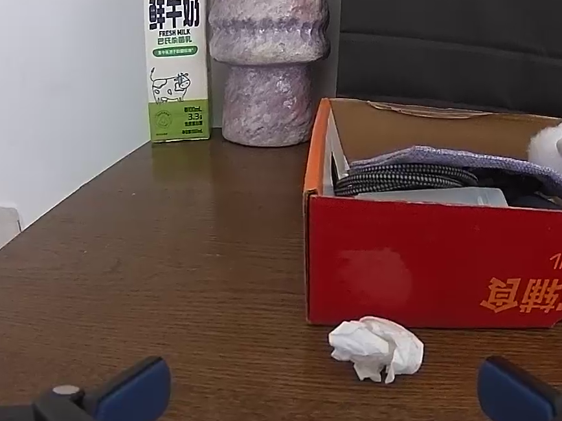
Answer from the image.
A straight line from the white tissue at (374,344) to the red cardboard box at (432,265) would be 1.9 inches long.
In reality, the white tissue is 1.1 inches wide.
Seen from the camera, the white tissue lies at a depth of 7.7 inches.
